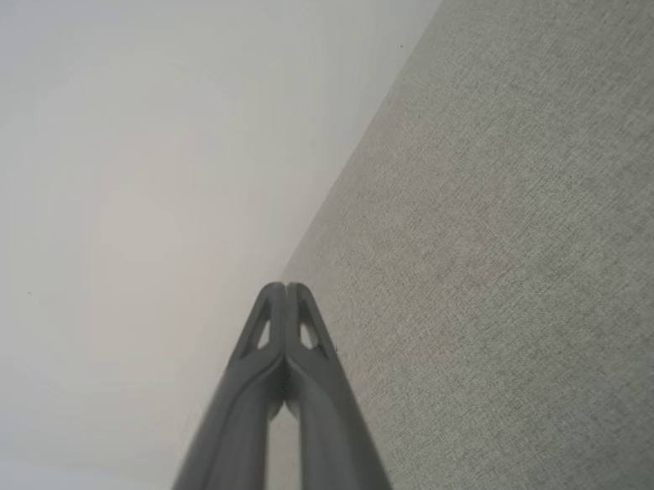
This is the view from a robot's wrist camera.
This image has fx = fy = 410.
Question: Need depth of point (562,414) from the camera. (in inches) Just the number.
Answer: 6.2

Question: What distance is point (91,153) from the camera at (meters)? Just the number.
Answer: 0.536

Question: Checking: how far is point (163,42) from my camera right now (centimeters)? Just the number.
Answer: 48.3

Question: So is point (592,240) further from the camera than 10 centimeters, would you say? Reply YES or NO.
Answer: YES.

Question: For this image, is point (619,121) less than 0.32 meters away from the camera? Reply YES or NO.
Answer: YES.

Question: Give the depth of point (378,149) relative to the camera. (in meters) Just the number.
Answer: 0.354

